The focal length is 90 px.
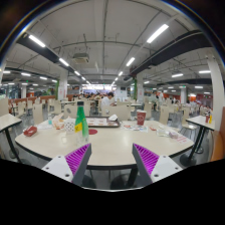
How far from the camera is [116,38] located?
8.894 feet

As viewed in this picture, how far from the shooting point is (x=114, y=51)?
387.5cm

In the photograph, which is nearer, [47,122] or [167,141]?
[167,141]

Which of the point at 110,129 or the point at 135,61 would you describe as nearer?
the point at 110,129

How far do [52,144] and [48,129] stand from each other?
0.242 meters

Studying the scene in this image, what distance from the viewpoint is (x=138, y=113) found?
0.739 meters

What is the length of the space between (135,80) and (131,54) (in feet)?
10.361

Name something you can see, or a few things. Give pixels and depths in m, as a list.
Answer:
- counter (111, 146): 0.407 m
- red cup (141, 117): 0.736 m
- green bottle (81, 122): 0.367 m
- flat tray (101, 123): 0.752 m

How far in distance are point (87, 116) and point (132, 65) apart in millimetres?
6247

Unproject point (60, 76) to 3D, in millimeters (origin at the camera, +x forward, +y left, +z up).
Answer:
(5541, 4075, 2741)

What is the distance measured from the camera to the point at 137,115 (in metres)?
0.750

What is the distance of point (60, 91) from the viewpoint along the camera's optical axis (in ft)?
18.132

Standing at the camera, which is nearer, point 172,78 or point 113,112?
point 113,112

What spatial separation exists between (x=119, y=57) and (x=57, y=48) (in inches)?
144.15

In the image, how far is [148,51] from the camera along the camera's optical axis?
350.2 cm

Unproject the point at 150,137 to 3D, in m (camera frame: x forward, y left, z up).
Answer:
(0.493, -0.230, -0.162)

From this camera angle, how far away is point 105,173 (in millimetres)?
1053

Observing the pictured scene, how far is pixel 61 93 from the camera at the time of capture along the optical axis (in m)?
5.538
